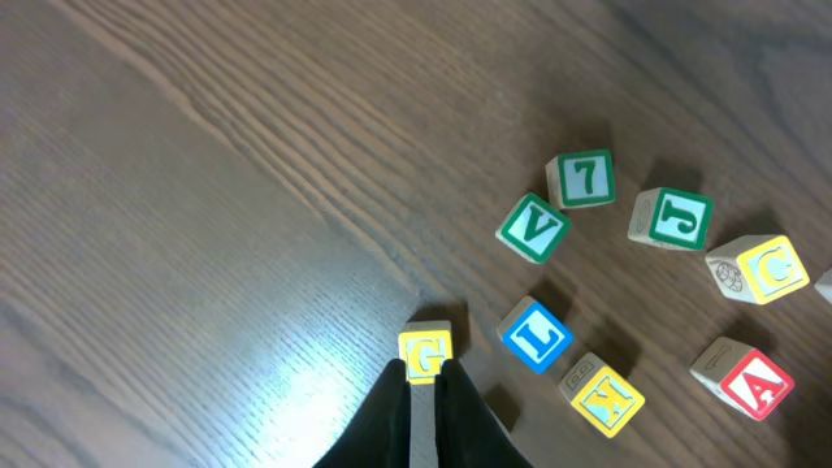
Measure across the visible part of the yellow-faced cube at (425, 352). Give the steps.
True size ≈ 3.0 cm
Endpoints: (399, 352), (451, 352)
Size in the image = 451 - 399 = 52 px
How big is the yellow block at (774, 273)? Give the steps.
True size ≈ 2.9 cm
Endpoints: (760, 245), (785, 294)
Size in the image = √((785 - 760)² + (294 - 245)²) = 55 px
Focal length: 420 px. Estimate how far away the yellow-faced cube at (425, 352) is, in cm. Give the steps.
Distance from the camera = focal length · true size / size in the image = 420 · 3.0 / 52 = 24.2 cm
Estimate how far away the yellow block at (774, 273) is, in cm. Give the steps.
Distance from the camera = focal length · true size / size in the image = 420 · 2.9 / 55 = 22.1 cm
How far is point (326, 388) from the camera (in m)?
0.28
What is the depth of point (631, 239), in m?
0.26
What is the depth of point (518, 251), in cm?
25.5
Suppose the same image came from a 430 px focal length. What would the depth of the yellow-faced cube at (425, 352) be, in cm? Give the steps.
Distance from the camera = focal length · true size / size in the image = 430 · 3.0 / 52 = 24.8 cm
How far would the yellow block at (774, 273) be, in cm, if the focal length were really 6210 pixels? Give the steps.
Distance from the camera = focal length · true size / size in the image = 6210 · 2.9 / 55 = 327.4 cm
